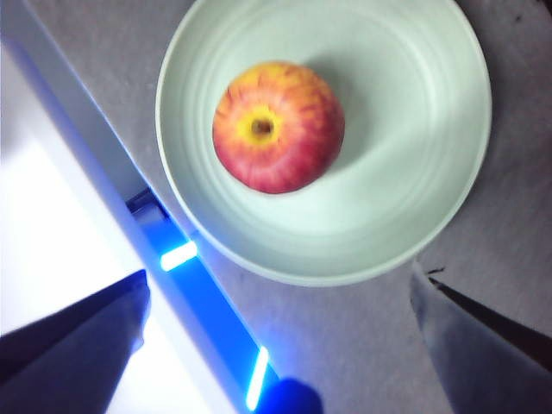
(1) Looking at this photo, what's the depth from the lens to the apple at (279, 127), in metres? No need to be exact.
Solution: about 0.20 m
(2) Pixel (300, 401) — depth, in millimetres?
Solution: about 297 mm
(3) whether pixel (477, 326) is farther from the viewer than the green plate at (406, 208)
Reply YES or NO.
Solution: NO
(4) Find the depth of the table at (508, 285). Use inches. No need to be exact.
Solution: about 10 in
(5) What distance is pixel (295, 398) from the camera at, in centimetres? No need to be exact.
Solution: about 30 cm
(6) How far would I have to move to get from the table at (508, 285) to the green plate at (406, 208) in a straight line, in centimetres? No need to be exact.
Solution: about 8 cm
